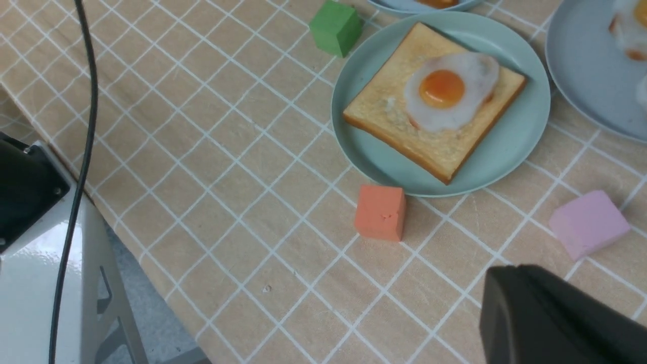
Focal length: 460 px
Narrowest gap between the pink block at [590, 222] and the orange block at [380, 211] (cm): 10.6
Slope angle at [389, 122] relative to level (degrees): 2
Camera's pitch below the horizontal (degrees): 63
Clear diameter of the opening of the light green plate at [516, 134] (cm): 17.7
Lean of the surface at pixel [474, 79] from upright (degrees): 84
